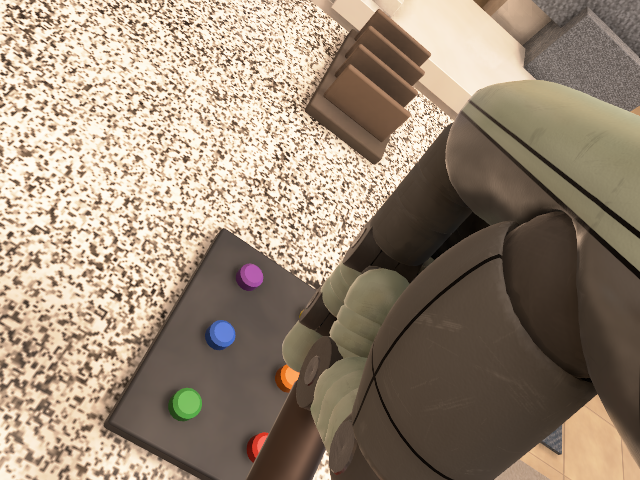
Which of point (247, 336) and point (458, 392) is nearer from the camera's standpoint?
point (458, 392)

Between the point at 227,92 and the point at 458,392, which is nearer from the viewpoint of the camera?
the point at 458,392

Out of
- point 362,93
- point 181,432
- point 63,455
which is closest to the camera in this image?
point 63,455

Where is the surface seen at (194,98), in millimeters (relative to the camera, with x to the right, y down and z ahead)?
(-94, -106, 415)

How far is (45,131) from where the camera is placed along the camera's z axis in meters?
0.337

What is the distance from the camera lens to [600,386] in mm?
79

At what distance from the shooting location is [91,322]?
11.88 inches

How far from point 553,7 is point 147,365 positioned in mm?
1497

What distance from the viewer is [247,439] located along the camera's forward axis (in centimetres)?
30.7

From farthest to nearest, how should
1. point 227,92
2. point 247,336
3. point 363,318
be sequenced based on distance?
1. point 227,92
2. point 247,336
3. point 363,318

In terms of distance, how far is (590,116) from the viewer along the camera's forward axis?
0.102 meters

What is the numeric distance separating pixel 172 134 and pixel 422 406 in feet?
1.091

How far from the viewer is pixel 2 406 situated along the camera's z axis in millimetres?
262

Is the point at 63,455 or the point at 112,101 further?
the point at 112,101

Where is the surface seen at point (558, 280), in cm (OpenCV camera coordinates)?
(3.6, 0.6, 8.5)

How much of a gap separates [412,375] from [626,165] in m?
0.049

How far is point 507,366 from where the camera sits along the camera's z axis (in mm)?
88

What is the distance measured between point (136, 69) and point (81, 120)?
0.066 metres

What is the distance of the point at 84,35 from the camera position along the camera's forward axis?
38.6 cm

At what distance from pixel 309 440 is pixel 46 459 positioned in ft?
0.472

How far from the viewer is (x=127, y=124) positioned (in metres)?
0.372

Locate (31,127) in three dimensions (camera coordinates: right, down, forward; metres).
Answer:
(-0.174, -0.068, 0.333)

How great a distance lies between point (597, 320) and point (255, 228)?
328 millimetres
